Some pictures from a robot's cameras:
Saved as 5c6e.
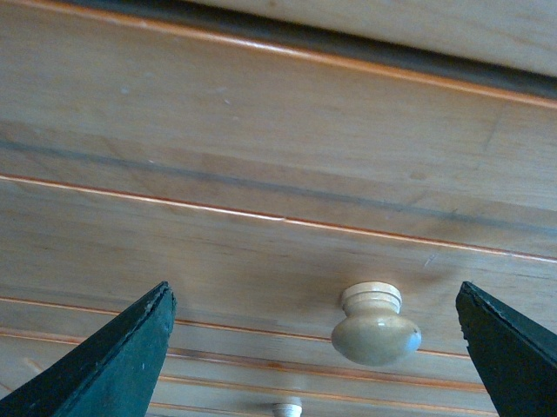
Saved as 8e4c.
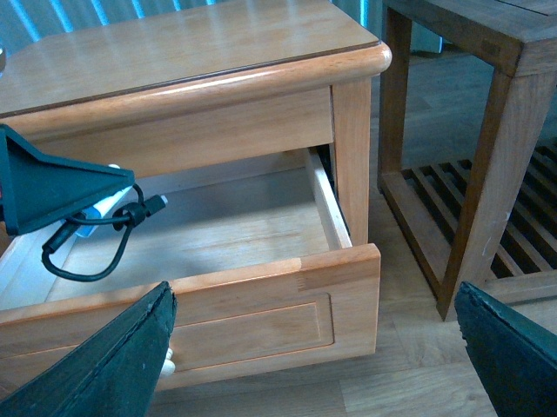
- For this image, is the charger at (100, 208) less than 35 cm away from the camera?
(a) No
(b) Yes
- (b) Yes
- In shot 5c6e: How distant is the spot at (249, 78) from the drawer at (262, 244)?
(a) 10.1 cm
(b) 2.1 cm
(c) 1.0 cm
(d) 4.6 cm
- (d) 4.6 cm
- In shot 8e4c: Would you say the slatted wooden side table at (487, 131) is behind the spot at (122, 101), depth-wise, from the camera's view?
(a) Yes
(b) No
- (a) Yes
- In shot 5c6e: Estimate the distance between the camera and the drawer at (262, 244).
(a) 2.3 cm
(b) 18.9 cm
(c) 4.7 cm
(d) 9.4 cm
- (d) 9.4 cm
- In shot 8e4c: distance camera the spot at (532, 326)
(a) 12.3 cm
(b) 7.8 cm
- (b) 7.8 cm
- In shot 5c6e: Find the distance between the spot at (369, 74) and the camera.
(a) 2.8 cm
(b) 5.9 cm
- (b) 5.9 cm
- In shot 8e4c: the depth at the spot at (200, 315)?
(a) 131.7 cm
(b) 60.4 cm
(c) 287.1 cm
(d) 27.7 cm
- (d) 27.7 cm
